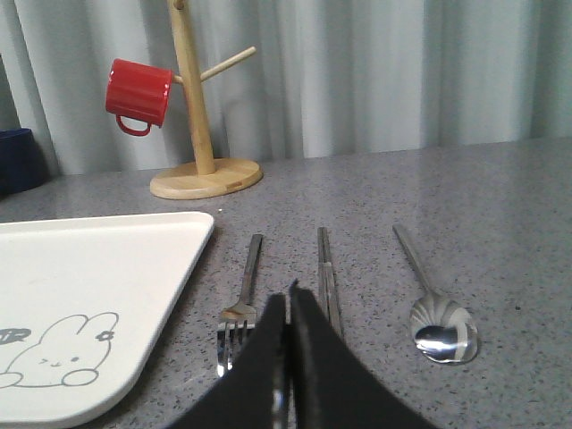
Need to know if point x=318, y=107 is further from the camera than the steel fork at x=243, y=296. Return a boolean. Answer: true
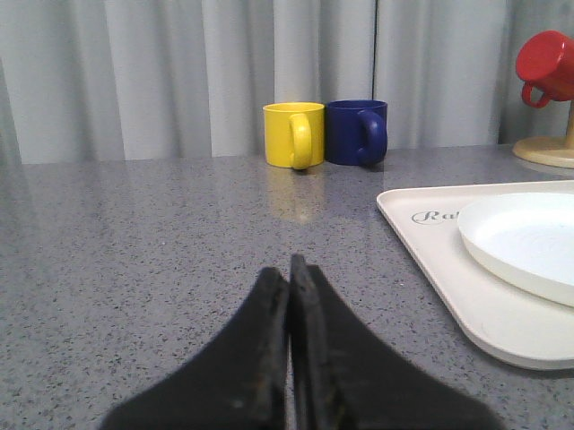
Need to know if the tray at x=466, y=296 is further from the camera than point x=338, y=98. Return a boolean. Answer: false
